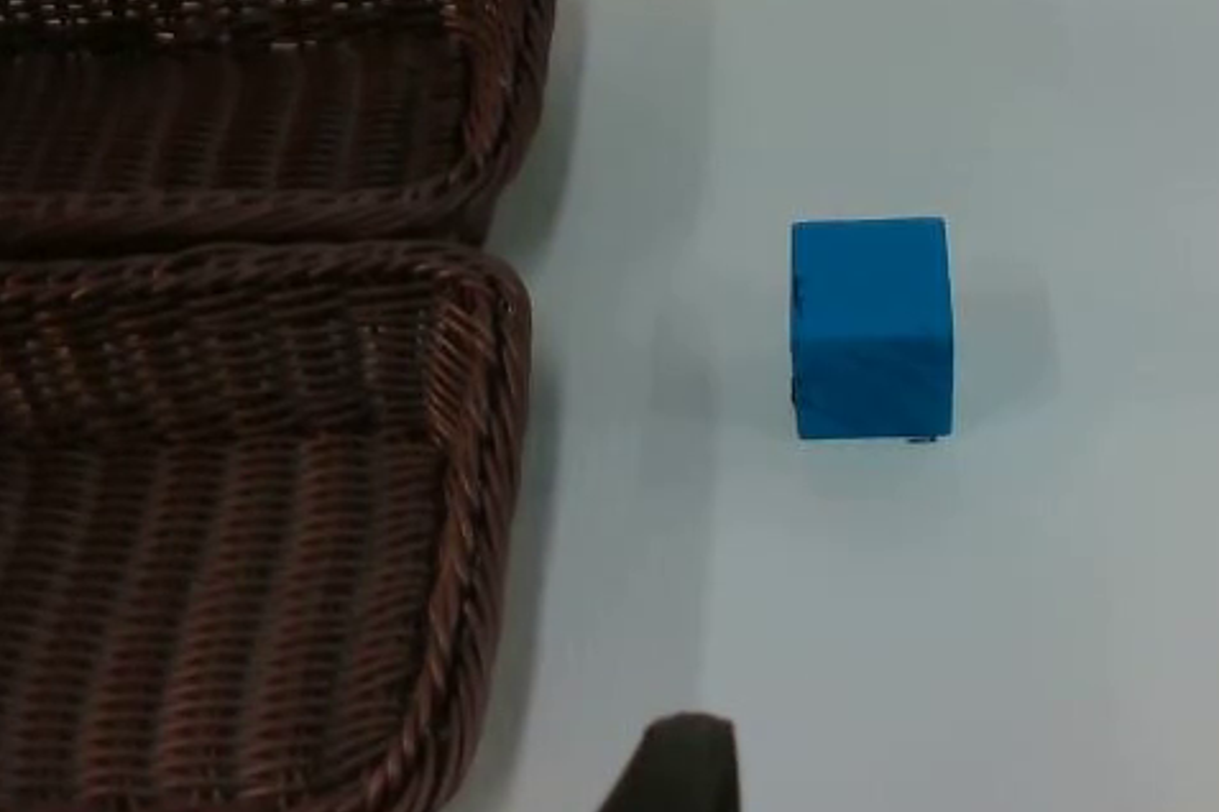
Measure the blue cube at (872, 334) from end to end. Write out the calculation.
True span ~ 6.7 cm
Edge pixels: (872, 220), (872, 437)
Apparent span = 437 - 220 = 217 px
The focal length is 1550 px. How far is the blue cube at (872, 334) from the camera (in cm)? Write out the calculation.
Distance from the camera = focal length * true span / apparent span = 1550 * 6.7 / 217 = 47.9 cm
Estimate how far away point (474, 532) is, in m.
0.392
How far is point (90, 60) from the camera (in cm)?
61.5
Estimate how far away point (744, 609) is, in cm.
44.8
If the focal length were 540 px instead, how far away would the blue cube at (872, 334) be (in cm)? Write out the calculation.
Distance from the camera = focal length * true span / apparent span = 540 * 6.7 / 217 = 16.7 cm
